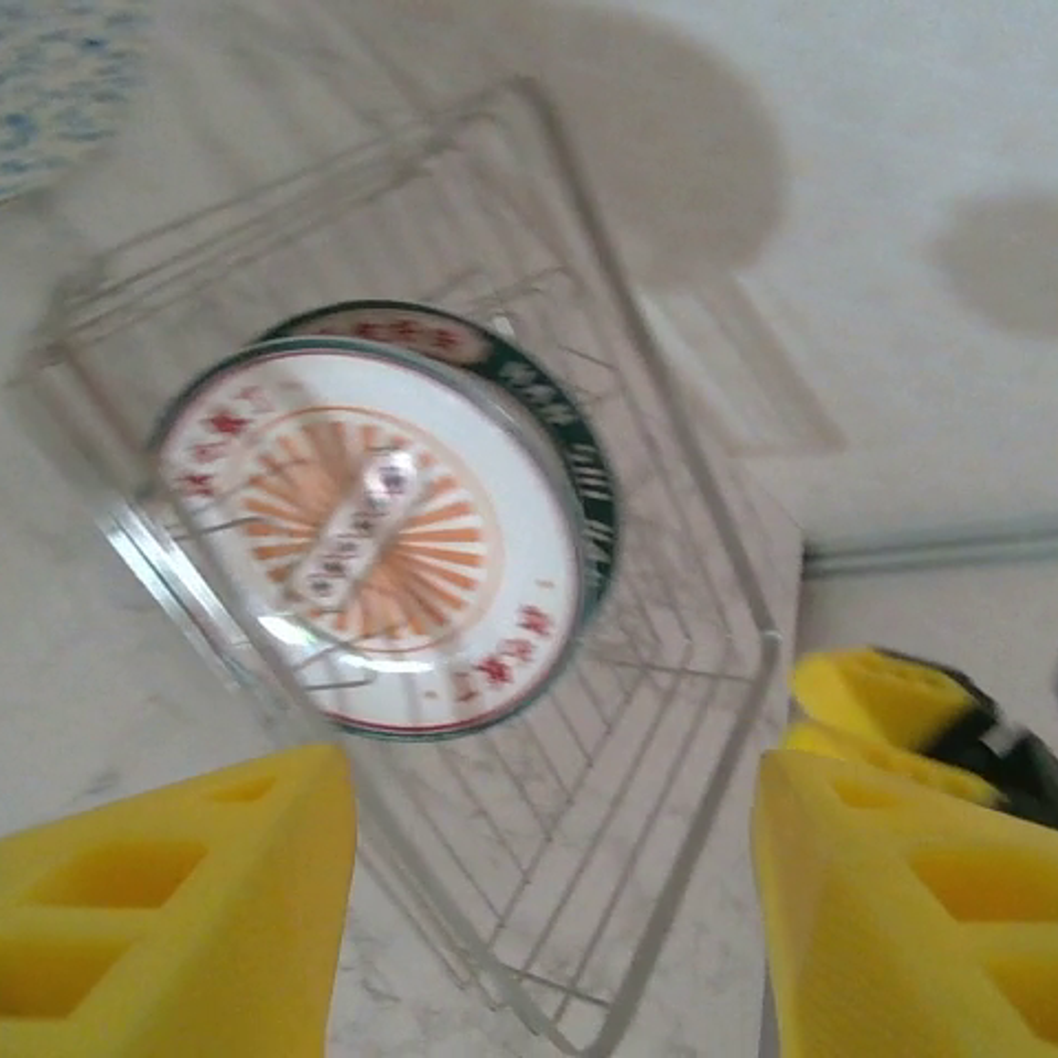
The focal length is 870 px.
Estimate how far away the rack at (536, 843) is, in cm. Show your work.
True size: about 56.5 cm
Edges: (258, 190), (636, 1004)
Size in pixels = sqrt((636 - 258)^2 + (1004 - 190)^2) = 897 px
Depth = focal length * true size / size in pixels = 870 * 56.5 / 897 = 54.8 cm
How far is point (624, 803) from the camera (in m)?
0.62
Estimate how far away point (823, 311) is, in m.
0.63
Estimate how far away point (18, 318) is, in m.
0.34
